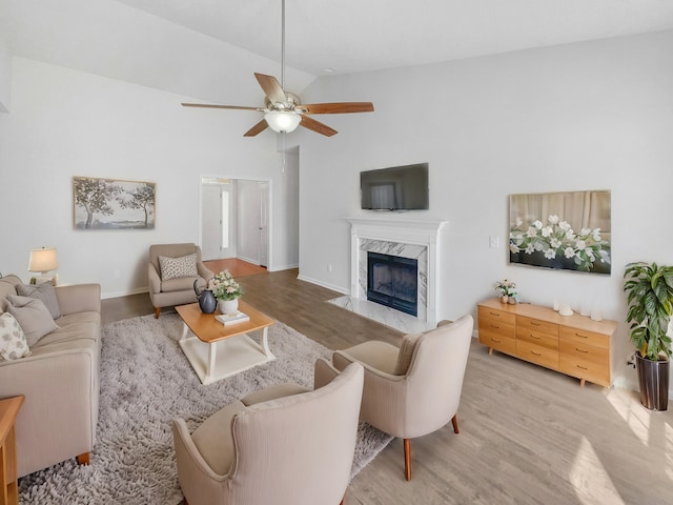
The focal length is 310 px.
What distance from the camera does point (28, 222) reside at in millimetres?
4461

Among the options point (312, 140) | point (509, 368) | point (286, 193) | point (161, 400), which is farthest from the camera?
point (286, 193)

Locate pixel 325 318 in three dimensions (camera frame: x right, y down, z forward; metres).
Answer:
(-0.15, 0.90, 4.31)

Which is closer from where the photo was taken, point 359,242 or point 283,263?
point 359,242

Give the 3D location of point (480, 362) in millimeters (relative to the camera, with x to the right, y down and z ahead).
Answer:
(1411, 1080, 3090)

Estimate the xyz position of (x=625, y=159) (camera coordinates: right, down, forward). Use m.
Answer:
(2.42, -0.78, 2.63)

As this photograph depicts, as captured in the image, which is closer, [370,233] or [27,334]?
[27,334]

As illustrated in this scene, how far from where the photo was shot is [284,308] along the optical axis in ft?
15.5

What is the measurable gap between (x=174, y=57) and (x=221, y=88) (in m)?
1.01

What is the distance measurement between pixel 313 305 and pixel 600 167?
3731mm

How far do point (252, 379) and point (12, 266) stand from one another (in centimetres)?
426

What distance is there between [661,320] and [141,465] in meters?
3.63

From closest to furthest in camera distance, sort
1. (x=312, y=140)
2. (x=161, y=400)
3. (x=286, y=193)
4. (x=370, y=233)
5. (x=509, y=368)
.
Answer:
(x=161, y=400)
(x=509, y=368)
(x=370, y=233)
(x=312, y=140)
(x=286, y=193)

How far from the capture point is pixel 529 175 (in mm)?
3172

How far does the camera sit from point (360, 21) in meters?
3.11

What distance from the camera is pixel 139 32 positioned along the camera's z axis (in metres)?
3.95

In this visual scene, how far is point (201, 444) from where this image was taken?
1.39 metres

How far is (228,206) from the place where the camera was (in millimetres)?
9375

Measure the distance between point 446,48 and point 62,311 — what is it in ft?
15.4

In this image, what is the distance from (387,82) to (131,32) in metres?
3.35

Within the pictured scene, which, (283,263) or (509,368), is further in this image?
(283,263)

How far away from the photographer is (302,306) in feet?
15.8

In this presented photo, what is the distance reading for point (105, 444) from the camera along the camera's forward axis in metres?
1.94
